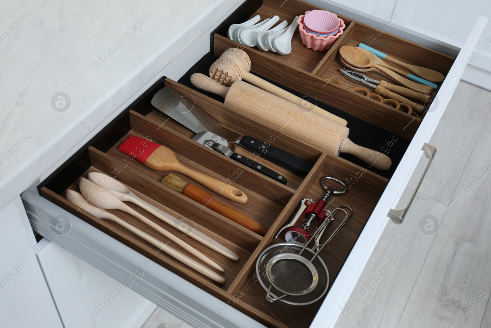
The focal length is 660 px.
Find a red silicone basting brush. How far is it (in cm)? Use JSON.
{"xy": [172, 163], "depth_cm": 107.7}
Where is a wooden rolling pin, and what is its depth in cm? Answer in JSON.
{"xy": [289, 120], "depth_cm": 111.4}
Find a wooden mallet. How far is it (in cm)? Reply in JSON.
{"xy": [241, 71], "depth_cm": 119.9}
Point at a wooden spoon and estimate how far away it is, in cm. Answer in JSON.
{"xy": [141, 234], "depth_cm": 98.2}
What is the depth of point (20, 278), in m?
1.015
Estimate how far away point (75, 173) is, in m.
1.049
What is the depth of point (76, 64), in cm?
99.1
